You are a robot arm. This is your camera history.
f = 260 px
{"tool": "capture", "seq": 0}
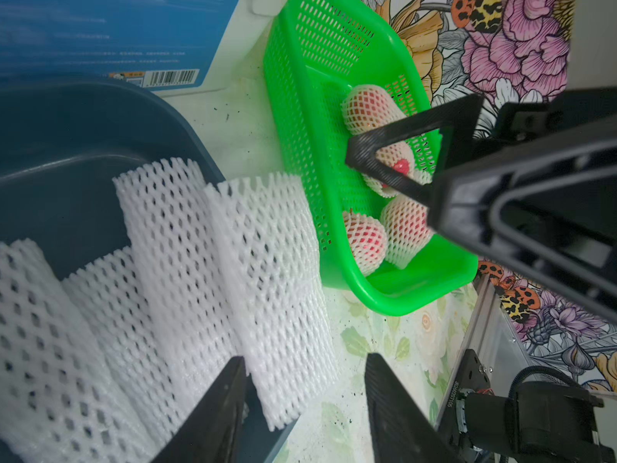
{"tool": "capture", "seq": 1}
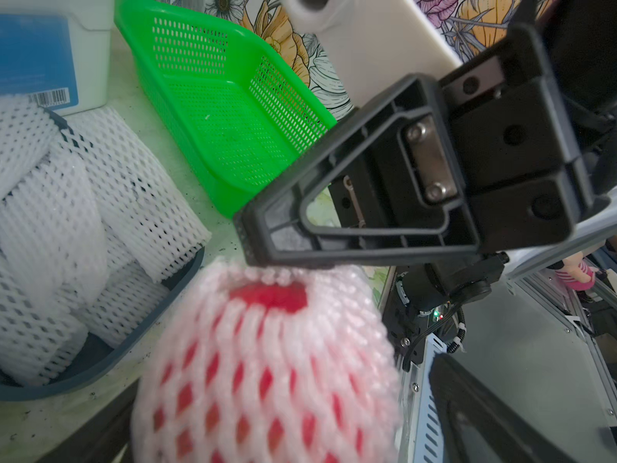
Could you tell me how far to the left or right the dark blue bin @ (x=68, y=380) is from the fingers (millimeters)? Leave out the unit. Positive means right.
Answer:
-142
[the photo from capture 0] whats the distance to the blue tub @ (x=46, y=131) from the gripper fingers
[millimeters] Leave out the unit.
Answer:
210
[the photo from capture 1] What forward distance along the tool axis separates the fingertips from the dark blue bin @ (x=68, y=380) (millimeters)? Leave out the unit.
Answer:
35
